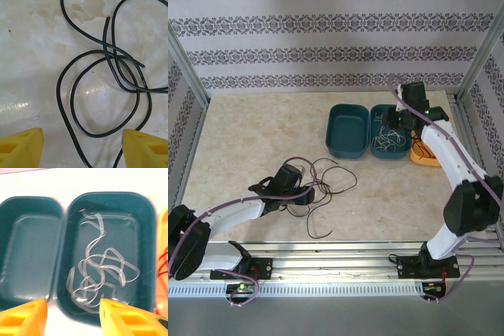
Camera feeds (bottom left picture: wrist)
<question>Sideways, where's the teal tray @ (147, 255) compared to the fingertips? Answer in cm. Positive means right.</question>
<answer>13</answer>
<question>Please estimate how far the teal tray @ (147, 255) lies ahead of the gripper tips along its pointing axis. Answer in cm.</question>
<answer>15</answer>
